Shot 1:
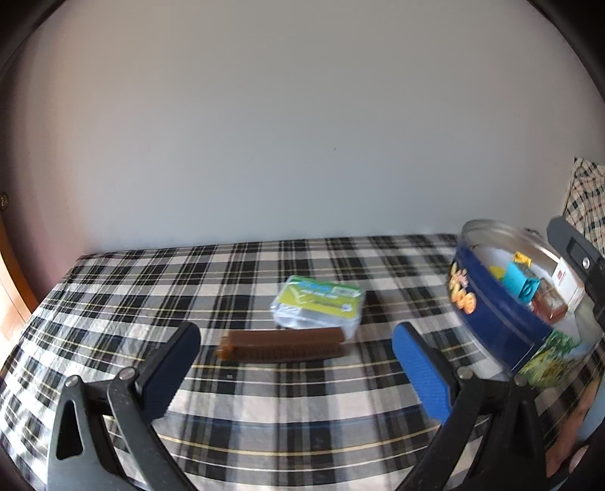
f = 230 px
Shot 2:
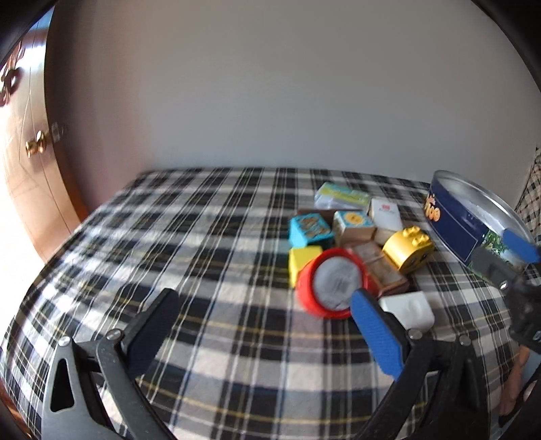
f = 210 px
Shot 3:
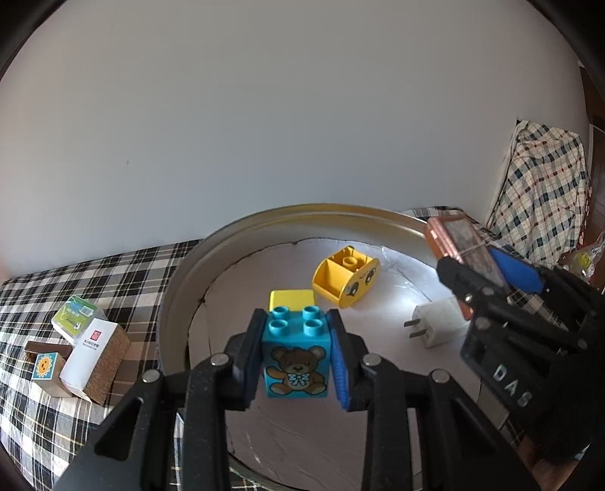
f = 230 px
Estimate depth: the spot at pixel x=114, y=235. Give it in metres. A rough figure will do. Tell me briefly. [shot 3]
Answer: 0.28 m from the camera.
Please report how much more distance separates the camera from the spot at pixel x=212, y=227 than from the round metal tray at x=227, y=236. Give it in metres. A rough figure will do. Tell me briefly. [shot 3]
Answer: 0.12 m farther.
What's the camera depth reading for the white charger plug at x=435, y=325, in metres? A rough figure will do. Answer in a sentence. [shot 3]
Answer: It's roughly 0.16 m from the lens.
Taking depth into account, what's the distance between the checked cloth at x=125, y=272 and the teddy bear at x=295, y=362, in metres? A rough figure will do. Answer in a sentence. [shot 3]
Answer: The distance is about 0.29 m.
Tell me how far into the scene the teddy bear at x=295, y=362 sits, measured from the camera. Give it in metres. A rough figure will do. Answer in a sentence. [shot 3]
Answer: It's 0.10 m away.
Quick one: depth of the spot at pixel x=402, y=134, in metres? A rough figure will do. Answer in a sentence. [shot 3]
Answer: It's roughly 0.32 m from the lens.
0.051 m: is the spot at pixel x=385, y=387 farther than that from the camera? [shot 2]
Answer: yep
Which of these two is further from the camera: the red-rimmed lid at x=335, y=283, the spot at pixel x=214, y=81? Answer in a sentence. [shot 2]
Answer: The spot at pixel x=214, y=81, it's more distant.
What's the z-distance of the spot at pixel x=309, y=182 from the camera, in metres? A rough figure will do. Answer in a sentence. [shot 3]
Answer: It's about 0.33 m away.
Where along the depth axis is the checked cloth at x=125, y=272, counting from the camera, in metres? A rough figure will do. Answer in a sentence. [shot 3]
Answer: That's 0.26 m.
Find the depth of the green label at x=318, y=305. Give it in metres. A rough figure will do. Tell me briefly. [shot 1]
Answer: 0.20 m or so.
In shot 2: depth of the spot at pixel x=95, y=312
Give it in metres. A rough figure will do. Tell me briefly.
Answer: 0.15 m or so.
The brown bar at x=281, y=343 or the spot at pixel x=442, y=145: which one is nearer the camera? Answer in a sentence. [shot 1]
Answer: I'd say the brown bar at x=281, y=343.
